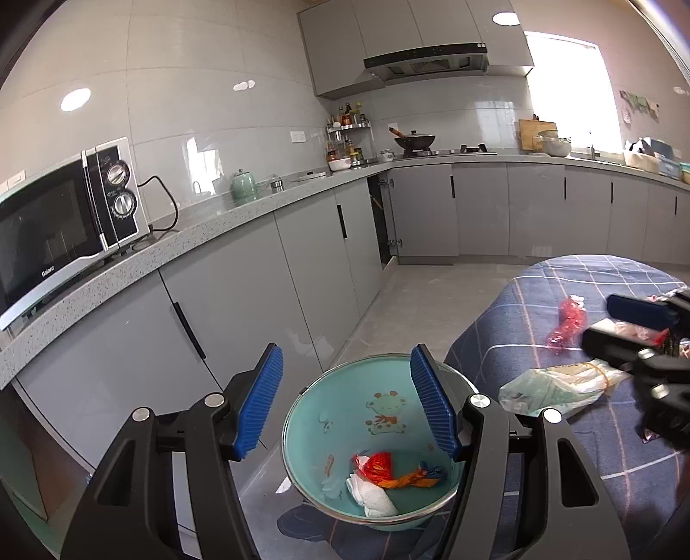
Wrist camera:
The estimated depth of the green kettle at 244,185 from the camera is 47.0 inches.
The estimated depth of the red wrapper at 567,323 from the camera is 9.6 inches.
The estimated depth of the countertop at 216,224 from the camera is 21.3 inches.
The estimated depth of the point at 486,340 from the camera is 12.3 inches.
The estimated depth of the pale green plastic bag at 556,386 from the camera is 6.3 inches.
The estimated depth of the teal bowl at 345,414 from the camera is 14.1 inches.
